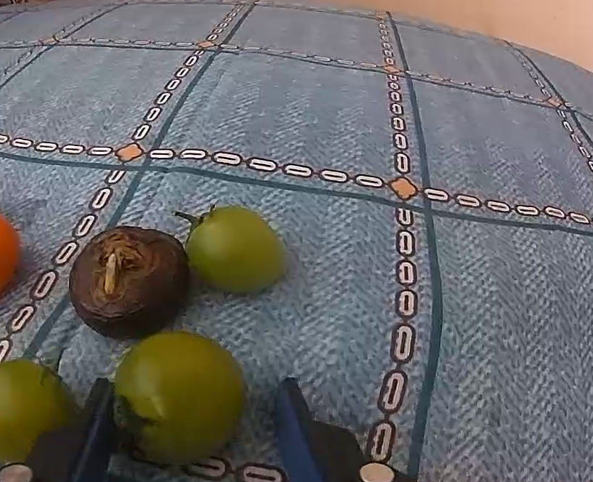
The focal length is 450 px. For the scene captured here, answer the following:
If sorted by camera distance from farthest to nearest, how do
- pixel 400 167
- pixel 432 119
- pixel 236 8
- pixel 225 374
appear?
1. pixel 236 8
2. pixel 432 119
3. pixel 400 167
4. pixel 225 374

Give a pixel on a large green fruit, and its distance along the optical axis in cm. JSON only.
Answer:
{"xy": [178, 395], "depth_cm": 9.6}

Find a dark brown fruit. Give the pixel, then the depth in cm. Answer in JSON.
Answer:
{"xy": [127, 279], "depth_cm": 12.3}

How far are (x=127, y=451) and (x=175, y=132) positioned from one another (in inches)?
5.91

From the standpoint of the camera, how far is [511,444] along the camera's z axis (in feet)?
0.388

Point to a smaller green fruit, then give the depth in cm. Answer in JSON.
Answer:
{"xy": [19, 406], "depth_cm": 9.0}

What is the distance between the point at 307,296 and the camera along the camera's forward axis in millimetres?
150

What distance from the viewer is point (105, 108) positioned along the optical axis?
0.220 meters

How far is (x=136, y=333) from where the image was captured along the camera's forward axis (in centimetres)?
12.8

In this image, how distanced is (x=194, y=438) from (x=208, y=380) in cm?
1.5

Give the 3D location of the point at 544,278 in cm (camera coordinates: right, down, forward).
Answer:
(10.3, 1.3, 16.3)

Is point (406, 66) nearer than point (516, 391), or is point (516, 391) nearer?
point (516, 391)

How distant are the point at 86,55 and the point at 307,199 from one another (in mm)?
201

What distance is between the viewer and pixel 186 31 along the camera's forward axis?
30.2 cm

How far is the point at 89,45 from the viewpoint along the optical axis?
0.278 metres

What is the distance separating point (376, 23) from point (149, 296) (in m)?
0.330

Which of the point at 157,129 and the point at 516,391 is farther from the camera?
the point at 157,129

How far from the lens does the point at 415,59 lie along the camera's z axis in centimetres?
30.1

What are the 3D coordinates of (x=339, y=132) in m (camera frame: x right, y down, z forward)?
(0.023, -0.053, 0.216)

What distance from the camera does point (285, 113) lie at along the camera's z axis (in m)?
0.225
